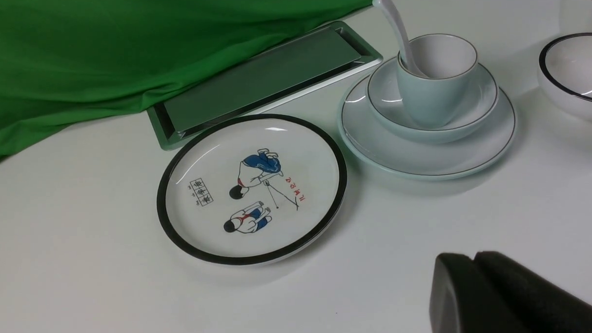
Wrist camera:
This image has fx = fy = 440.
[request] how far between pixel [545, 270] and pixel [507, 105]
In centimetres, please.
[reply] 18.6cm
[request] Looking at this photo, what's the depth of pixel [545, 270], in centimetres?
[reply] 36.0cm
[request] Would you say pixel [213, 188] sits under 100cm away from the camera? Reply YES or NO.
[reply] YES
